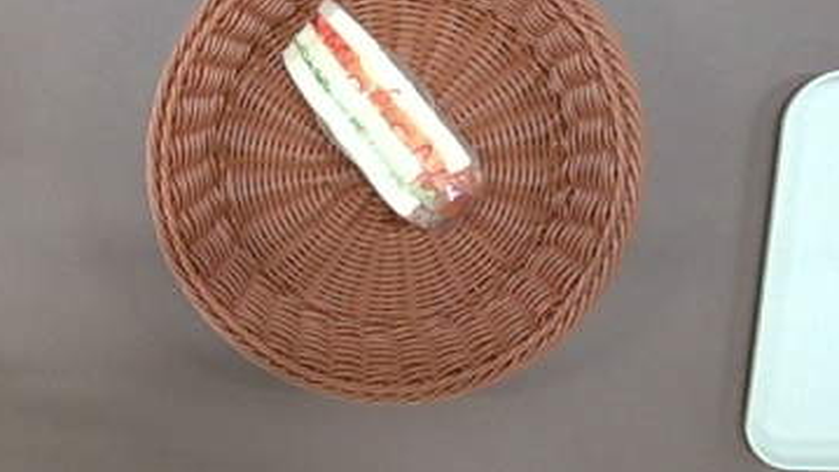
[request] Which side of the frame, right or left, holds the basket near [241, 260]?
[reply] Left
[request] Imagine wiping the image blank with a sideways stroke beginning at the right border. Does the basket near [241, 260] vanish ahead of the centre point?
[reply] No
